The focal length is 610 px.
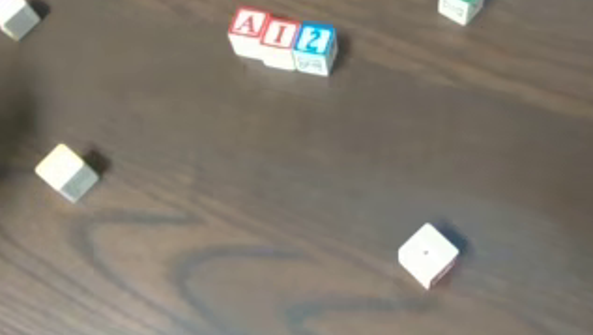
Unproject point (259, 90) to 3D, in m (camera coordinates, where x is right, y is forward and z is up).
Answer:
(-0.032, 0.532, 0.066)

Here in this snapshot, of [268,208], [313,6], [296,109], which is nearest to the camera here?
[268,208]

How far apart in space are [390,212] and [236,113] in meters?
0.16

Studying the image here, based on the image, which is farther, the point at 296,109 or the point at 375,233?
the point at 296,109

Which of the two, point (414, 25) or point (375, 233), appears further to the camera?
point (414, 25)

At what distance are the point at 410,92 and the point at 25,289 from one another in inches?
13.77

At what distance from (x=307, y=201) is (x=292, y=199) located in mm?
12

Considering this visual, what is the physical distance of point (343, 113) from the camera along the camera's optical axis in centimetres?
50.9

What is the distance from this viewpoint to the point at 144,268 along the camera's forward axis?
1.574 feet

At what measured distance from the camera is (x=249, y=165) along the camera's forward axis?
0.50 metres

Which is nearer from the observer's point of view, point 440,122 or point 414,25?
point 440,122

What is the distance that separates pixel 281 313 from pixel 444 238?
0.437 feet

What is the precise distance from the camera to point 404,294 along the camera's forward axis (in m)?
0.44

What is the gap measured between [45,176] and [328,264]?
236mm

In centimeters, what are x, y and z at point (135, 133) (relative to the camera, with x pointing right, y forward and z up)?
(-13.8, 53.4, 2.9)

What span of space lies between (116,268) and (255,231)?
0.11m

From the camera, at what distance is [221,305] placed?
456 millimetres

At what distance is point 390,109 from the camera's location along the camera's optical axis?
0.50 metres

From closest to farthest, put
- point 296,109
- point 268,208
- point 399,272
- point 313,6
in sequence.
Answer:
point 399,272 → point 268,208 → point 296,109 → point 313,6

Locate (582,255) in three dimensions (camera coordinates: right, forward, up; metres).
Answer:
(0.208, 0.428, -0.064)

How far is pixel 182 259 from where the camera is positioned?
477mm

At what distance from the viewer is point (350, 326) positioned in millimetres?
434

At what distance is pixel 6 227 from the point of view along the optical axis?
516 millimetres
